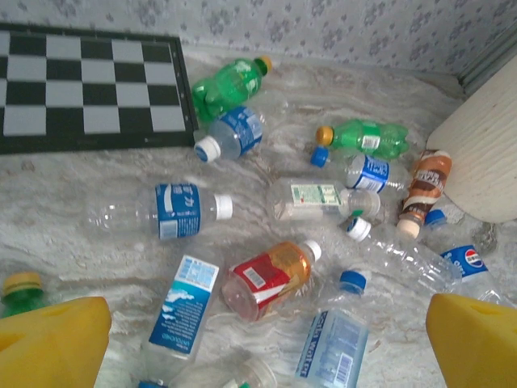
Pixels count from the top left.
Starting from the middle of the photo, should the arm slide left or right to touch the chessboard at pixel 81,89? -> left
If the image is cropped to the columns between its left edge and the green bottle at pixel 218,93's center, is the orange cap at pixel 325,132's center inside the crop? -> no
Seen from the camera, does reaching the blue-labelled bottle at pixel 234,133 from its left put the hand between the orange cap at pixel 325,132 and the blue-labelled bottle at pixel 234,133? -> no
